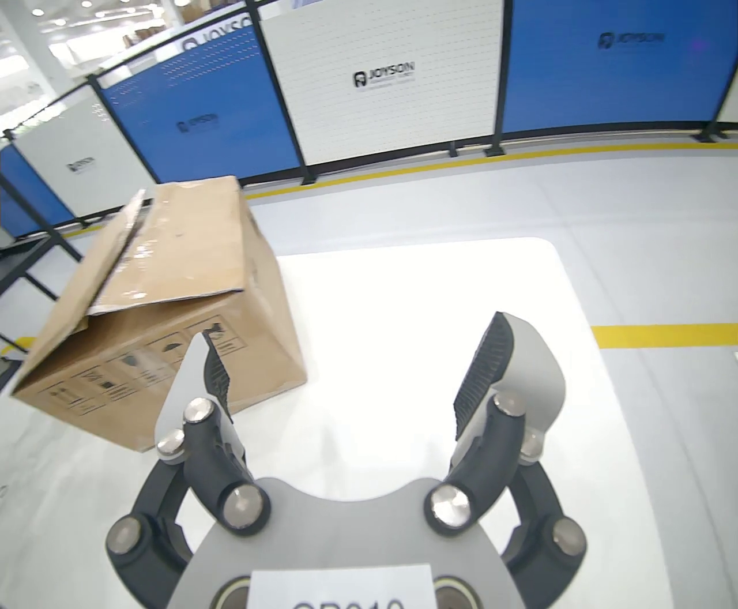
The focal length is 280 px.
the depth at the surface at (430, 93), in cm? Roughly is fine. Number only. 184
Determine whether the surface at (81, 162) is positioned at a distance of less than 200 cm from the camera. no
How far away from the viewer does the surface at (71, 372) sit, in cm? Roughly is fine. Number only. 23
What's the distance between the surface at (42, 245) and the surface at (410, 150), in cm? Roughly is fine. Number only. 223
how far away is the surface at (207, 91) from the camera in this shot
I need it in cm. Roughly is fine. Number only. 197
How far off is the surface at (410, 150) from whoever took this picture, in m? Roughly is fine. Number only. 2.15
